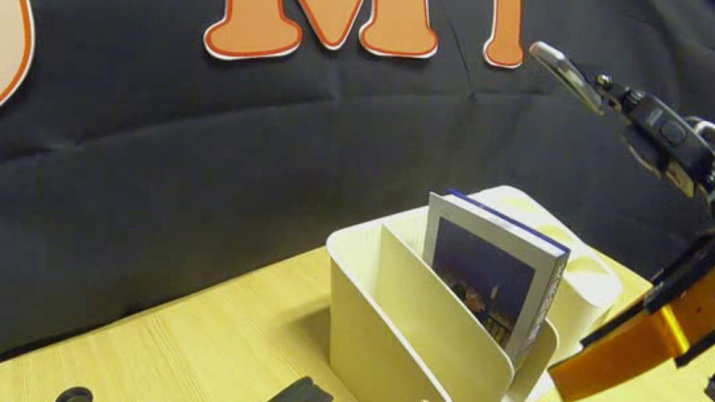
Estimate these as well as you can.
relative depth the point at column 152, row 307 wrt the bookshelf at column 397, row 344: 8.0 in
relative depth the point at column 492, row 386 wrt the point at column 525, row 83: -18.2 in
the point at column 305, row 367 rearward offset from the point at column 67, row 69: 6.6 in
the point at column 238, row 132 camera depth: 20.1 in
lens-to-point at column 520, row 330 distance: 15.5 in
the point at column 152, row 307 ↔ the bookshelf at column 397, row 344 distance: 16.2 in
